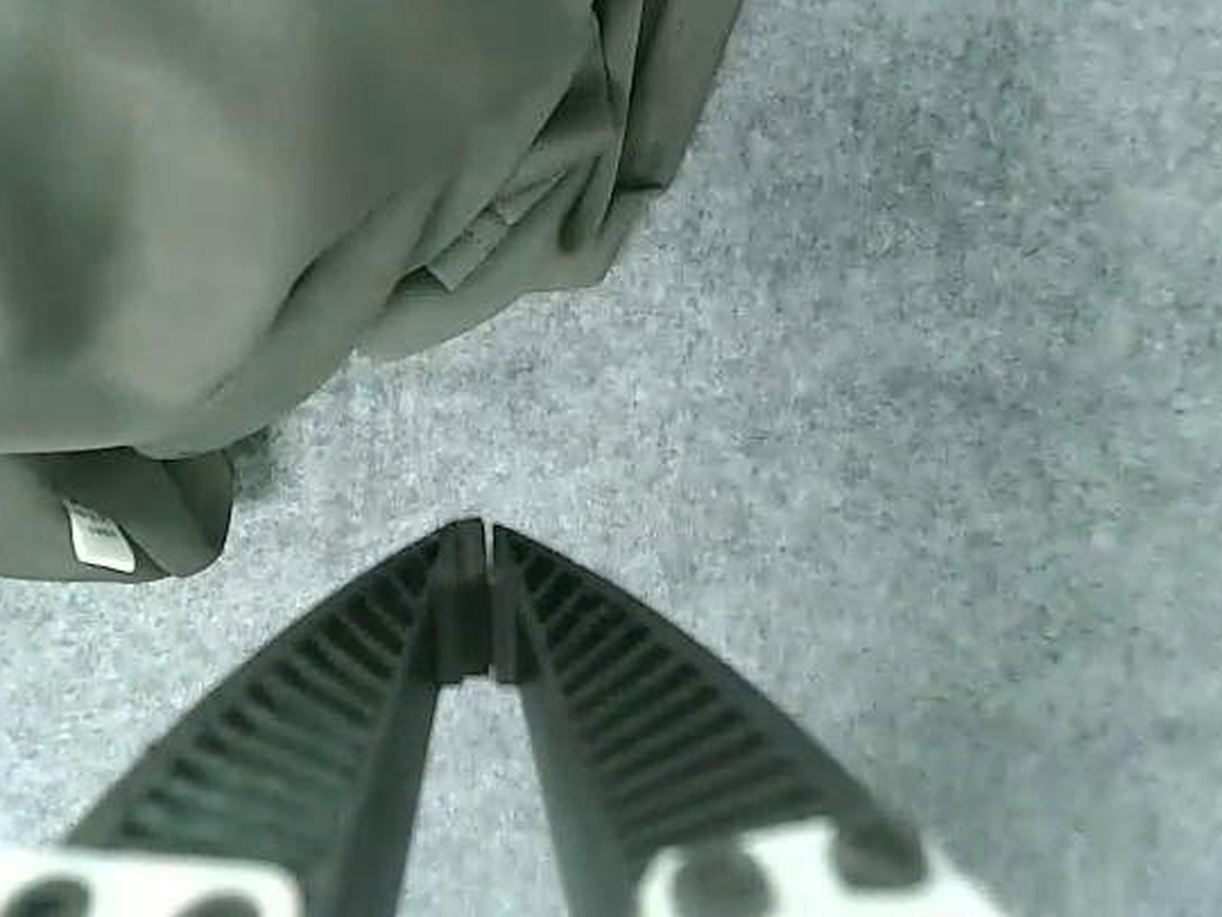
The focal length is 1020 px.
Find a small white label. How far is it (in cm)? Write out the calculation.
Location: (100, 544)
Opposite edges: (71, 528), (134, 560)
Apparent size = √((134 − 71)² + (560 − 528)²) = 71 px
True size ≈ 1.4 cm
Distance from the camera = focal length × true size / apparent size = 1020 × 1.4 / 71 = 20.1 cm
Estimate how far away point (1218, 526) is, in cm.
25.2
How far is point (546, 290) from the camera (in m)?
0.24
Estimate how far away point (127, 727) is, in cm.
26.6
